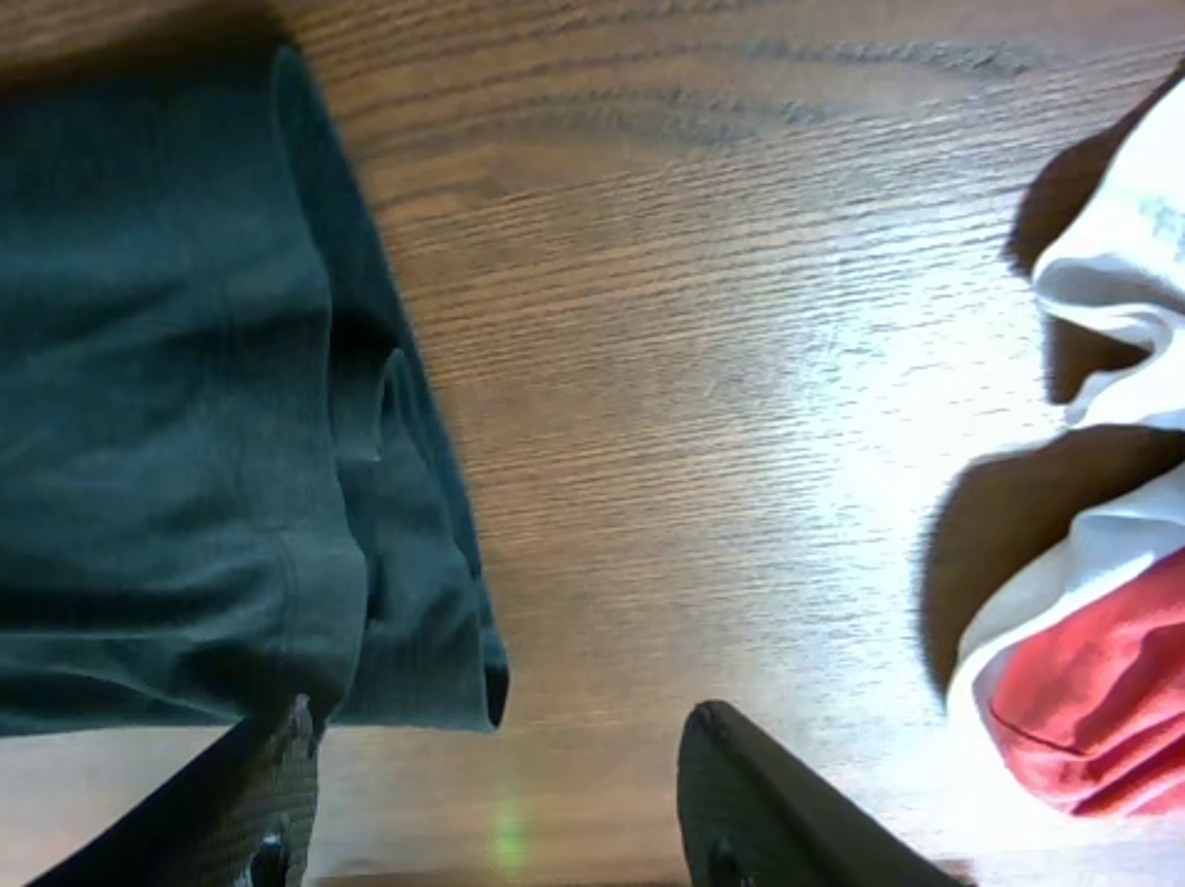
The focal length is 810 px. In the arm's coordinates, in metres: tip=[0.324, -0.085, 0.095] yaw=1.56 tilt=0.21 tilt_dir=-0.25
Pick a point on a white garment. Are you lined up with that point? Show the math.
White garment: pixel (1144, 273)
Spot straight below the gripper: (521, 321)
Error right in the image ≈ 0.118 m
Error up in the image ≈ 0.021 m
Image right, in the arm's axes = (cos(yaw), sin(yaw)) = (cos(1.56), sin(1.56)) = (0.011, 1.000)
Image up, in the arm's axes = (-sin(yaw), cos(yaw)) = (-1.000, 0.011)
Move = error right · image right + error up · image up = 0.118 · (0.011, 1.000) + 0.021 · (-1.000, 0.011) = (-0.020, 0.118) m
Goal = tip + move = (0.324, -0.085) + (-0.020, 0.118) = (0.304, 0.033) m
Length of the move = √((-0.020)² + 0.118²) = 0.120 m
Lined up (within 0.02 m)? 0.120 ≥ 0.02, so no
